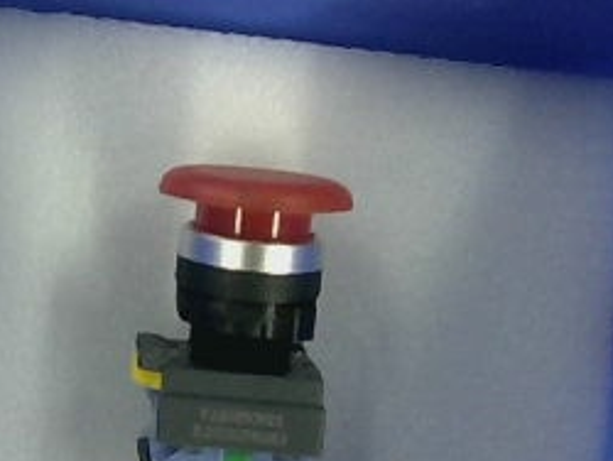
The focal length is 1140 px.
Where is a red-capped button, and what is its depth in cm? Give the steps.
Location: (243, 204)
Endpoints: (171, 194), (334, 213)
Apparent size = sqrt((334 - 171)**2 + (213 - 194)**2) = 164 px
Actual size ~ 3.3 cm
Distance from the camera = focal length * actual size / apparent size = 1140 * 3.3 / 164 = 22.9 cm
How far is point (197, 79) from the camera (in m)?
0.257
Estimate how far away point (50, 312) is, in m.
0.257
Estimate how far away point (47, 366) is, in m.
0.257
